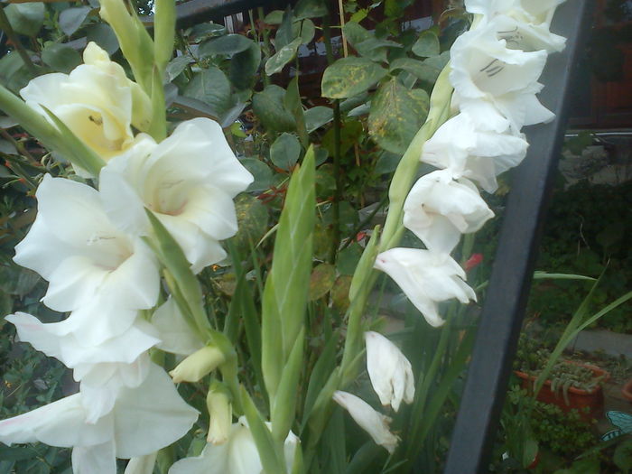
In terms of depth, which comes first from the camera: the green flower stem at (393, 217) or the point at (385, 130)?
The green flower stem at (393, 217)

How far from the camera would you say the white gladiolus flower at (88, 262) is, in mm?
About 590 millimeters

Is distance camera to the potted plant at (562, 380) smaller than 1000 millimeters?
No

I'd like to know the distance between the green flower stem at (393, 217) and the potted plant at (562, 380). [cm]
About 162.5 centimeters

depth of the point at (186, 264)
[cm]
About 56.4 centimeters

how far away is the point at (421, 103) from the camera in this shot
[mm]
About 887 millimeters

